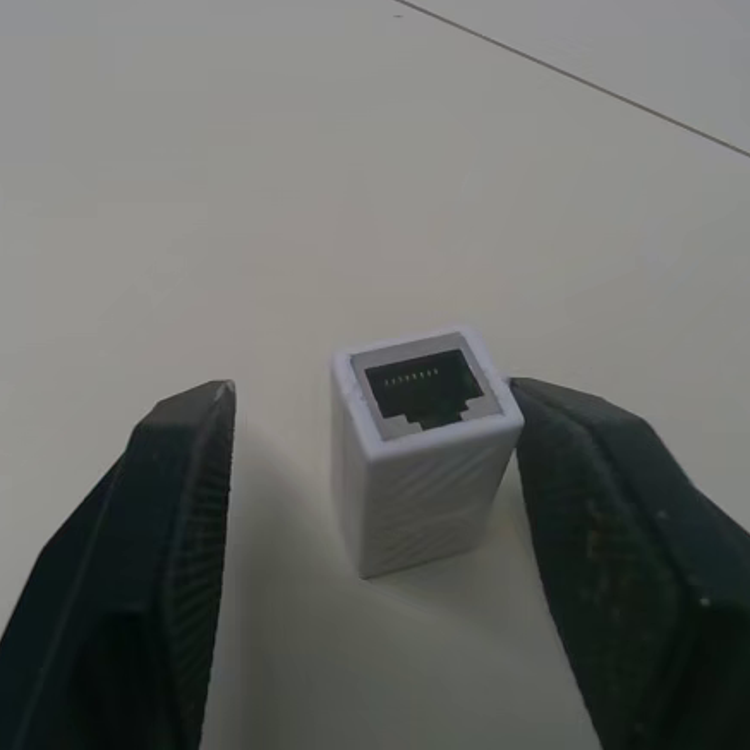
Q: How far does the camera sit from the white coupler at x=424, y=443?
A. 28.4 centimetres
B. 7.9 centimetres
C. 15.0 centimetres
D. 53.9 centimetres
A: B
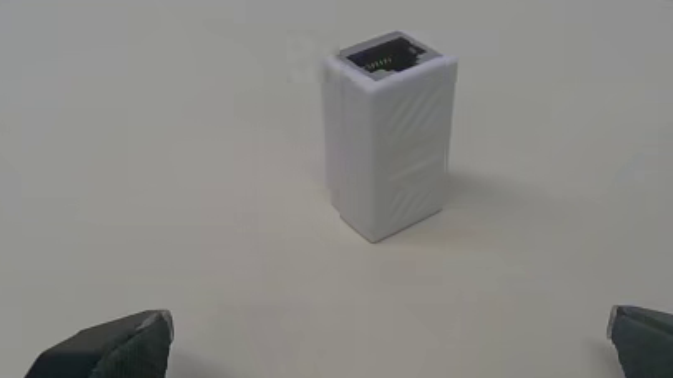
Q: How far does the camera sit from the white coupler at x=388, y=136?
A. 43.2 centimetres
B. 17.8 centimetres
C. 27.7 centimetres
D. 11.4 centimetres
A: D
